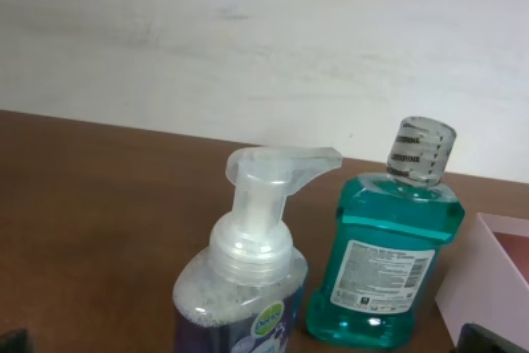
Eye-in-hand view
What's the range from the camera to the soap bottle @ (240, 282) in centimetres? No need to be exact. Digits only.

20

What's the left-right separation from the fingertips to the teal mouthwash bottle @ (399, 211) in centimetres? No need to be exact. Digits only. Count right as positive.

9

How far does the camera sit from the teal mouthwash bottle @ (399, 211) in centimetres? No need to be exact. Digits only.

26

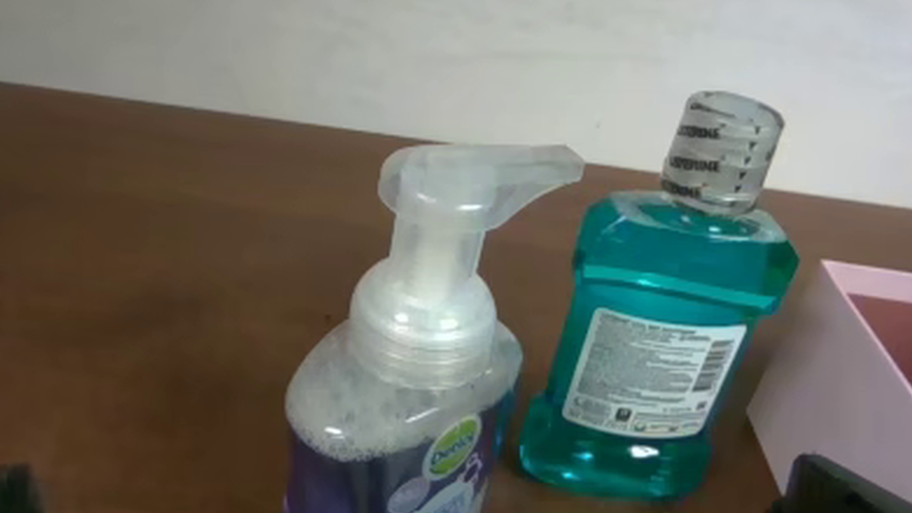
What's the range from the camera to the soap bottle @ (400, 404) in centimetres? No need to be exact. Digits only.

21

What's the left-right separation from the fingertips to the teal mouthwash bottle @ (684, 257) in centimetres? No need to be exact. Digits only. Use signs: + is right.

9

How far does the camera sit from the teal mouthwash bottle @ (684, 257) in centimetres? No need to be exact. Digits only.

26

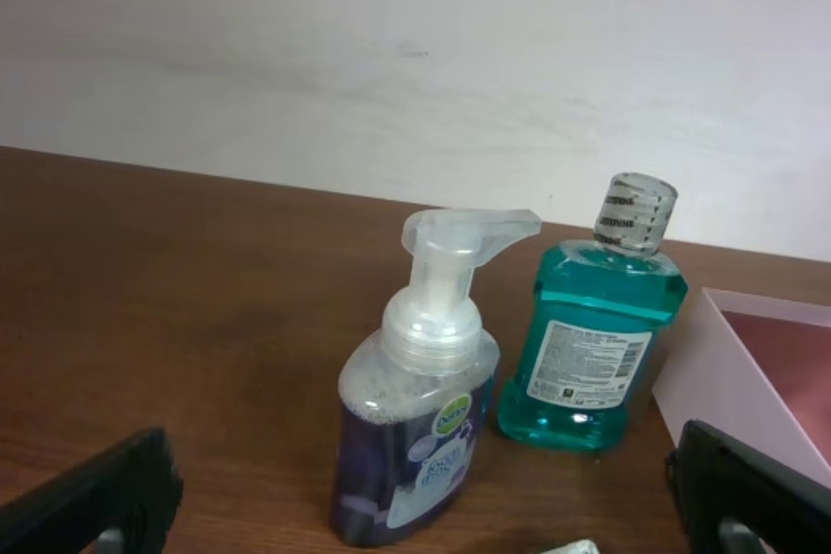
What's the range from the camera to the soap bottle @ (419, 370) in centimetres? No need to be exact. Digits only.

20

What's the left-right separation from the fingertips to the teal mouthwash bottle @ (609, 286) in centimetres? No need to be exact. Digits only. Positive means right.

9

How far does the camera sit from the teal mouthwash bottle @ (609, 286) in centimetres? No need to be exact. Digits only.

26

